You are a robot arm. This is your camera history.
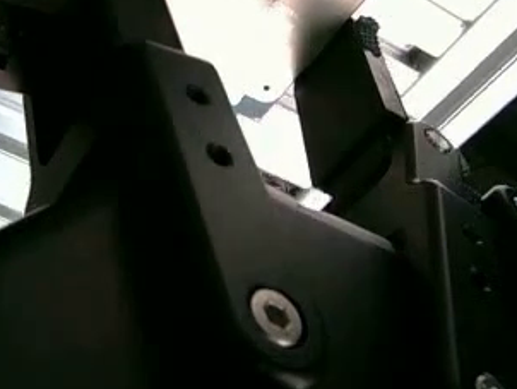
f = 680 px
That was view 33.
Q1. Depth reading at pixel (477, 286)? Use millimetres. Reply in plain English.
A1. Its depth is about 96 mm.

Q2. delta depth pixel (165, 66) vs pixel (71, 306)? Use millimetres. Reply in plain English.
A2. Depth difference is 23 mm.

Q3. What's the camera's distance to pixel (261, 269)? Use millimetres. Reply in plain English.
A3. 73 mm, roughly.

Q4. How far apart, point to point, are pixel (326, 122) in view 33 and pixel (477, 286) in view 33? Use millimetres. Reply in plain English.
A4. The distance is about 66 mm.

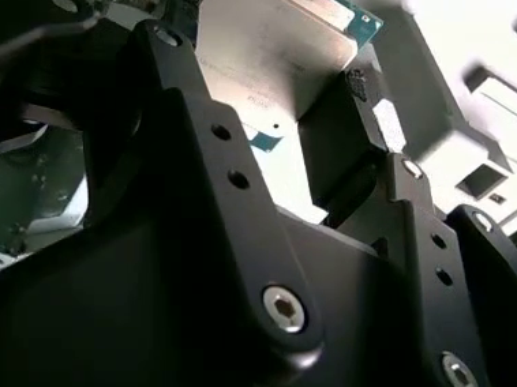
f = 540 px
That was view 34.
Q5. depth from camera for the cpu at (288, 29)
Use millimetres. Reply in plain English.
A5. 143 mm.

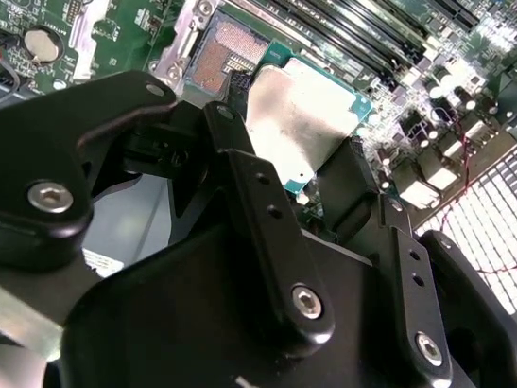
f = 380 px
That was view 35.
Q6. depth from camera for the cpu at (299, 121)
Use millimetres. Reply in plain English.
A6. Around 149 mm.

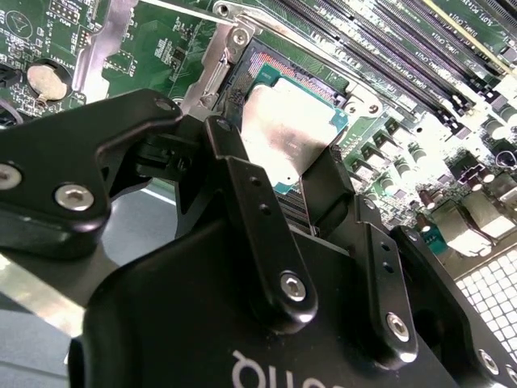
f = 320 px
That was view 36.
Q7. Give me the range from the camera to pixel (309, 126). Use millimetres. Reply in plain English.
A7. The camera is 148 mm from pixel (309, 126).

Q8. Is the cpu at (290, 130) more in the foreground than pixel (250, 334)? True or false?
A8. False.

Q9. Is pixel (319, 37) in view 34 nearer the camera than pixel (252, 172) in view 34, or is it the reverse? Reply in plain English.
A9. The closer one is pixel (252, 172) in view 34.

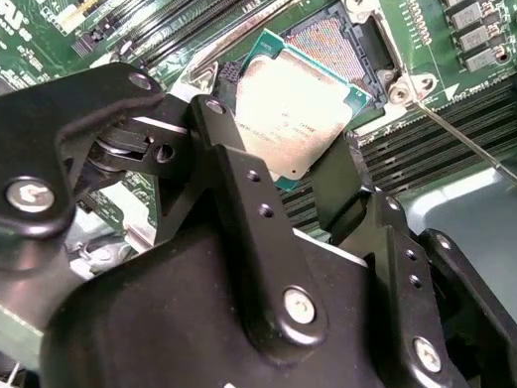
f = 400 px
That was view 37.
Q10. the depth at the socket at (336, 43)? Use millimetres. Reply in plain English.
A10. The camera is 162 mm from the socket at (336, 43).

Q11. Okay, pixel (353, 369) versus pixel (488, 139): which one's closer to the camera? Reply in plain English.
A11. That's pixel (353, 369).

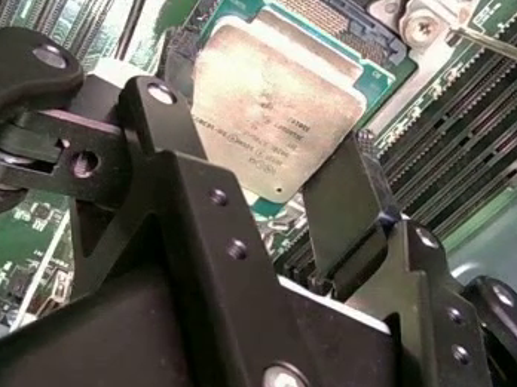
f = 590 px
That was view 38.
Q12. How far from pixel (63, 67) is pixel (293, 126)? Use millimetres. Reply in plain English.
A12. My estimate is 67 mm.

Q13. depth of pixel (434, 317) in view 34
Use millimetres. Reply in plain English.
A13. Its depth is about 86 mm.

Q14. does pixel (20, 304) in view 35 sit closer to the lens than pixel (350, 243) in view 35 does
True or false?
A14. True.

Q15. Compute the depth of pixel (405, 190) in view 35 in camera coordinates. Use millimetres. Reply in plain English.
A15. Roughly 262 mm from the viewpoint.

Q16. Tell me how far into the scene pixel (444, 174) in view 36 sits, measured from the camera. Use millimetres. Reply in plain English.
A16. It's 205 mm away.

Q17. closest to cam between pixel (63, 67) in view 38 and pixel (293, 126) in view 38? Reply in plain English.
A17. Pixel (63, 67) in view 38 sits closer.

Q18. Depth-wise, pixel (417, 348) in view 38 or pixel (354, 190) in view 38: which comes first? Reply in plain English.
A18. Pixel (417, 348) in view 38.

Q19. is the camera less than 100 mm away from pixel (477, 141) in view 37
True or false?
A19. False.

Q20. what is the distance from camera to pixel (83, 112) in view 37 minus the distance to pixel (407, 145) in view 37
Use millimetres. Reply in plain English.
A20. -112 mm.

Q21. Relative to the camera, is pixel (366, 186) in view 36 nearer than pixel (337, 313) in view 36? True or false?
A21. False.

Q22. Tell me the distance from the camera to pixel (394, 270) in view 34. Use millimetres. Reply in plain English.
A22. It's roughly 100 mm from the lens.

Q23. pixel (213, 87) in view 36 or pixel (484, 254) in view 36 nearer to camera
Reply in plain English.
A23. The nearer one is pixel (213, 87) in view 36.

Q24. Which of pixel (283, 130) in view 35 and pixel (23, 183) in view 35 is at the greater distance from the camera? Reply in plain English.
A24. It's pixel (283, 130) in view 35.

